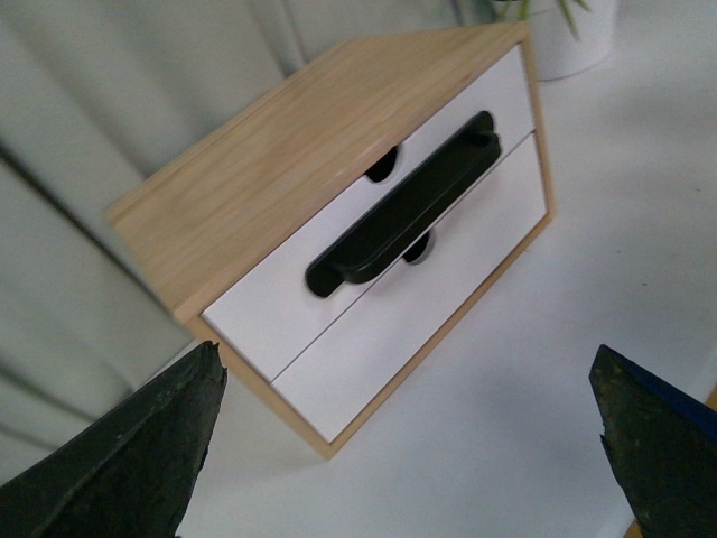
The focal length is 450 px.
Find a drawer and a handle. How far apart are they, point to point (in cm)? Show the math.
Drawer: pixel (334, 378), depth ≈ 35.5 cm
Handle: pixel (401, 218), depth ≈ 30.7 cm
Offset across the image ≈ 13.0 cm
Depth offset = 35.5 - 30.7 = 4.8 cm
Straight-line distance = √(offset across the image² + depth offset²) = √(13.0² + 4.8²) = 13.9 cm
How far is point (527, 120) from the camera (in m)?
0.392
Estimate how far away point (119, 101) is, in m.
0.453
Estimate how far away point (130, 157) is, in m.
0.463
